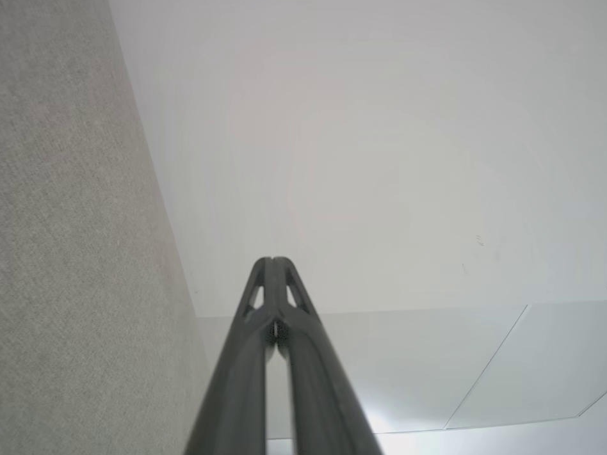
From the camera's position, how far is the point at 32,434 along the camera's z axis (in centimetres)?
16.7

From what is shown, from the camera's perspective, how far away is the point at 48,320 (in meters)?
0.19

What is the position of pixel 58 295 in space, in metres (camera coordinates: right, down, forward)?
(-0.166, 0.047, 0.198)

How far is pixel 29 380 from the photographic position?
0.17 metres

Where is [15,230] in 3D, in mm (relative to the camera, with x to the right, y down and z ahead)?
(-167, 2, 164)

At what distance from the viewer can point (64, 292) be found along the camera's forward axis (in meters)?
0.20

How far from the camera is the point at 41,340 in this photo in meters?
0.18

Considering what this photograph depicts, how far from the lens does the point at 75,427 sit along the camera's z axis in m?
0.20

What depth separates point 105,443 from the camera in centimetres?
23.8

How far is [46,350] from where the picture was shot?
18.3cm

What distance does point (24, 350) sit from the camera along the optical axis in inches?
6.55
